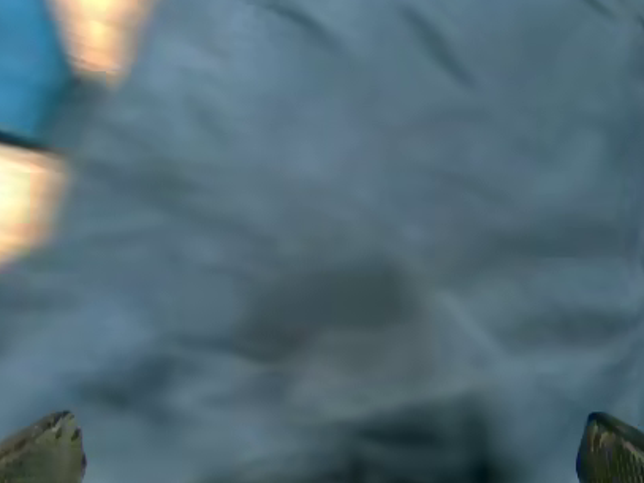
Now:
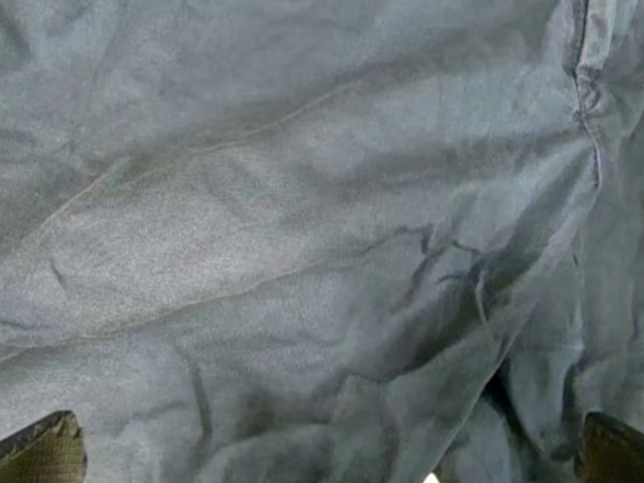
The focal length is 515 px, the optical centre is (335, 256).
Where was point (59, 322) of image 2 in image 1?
[222, 378]
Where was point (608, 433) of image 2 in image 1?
on the gripper
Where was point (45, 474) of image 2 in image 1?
on the gripper
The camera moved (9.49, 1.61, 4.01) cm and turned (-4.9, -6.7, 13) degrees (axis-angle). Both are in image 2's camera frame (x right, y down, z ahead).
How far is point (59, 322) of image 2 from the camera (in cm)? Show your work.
In image 1: (222, 378)
Lens distortion: small
Without the rotation = (222, 378) rotated by (4.9, 6.7, -13) degrees = (309, 346)
Parallax in x = 309 − 59 = 250 px
Pixels from centre = 309 − 335 = -26 px
Depth = (focal length × move right − pixels from centre × move ahead) ÷ parallax = (515 × 9.49 − (-26) × 4.01) ÷ 250 = (4887.35 − (-104.26)) ÷ 250 = 4991.61 ÷ 250 = 20.0 cm
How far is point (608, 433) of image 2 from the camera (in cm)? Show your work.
In image 1: it moves with the camera, so can't triangulate
Depth by eye ≈ 8.6 cm
